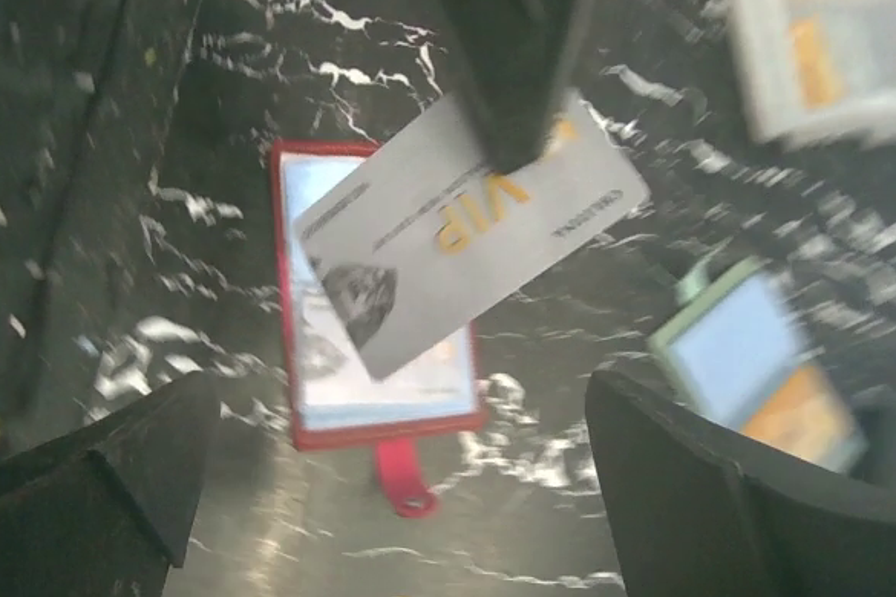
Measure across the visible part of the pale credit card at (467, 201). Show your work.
Real size ≈ 8.3 cm
Opposite edges: (328, 296), (592, 117)
Size in the image = √((592 − 328)² + (296 − 117)²) = 319 px
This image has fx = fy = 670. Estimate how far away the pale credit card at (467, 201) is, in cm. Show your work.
Depth = focal length × real size ÷ size in the image = 670 × 8.3 ÷ 319 = 17.4 cm
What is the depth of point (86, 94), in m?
0.323
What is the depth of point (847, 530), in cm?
6.3
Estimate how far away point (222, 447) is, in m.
0.316
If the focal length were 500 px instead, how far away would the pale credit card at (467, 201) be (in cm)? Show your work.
Depth = focal length × real size ÷ size in the image = 500 × 8.3 ÷ 319 = 13.0 cm
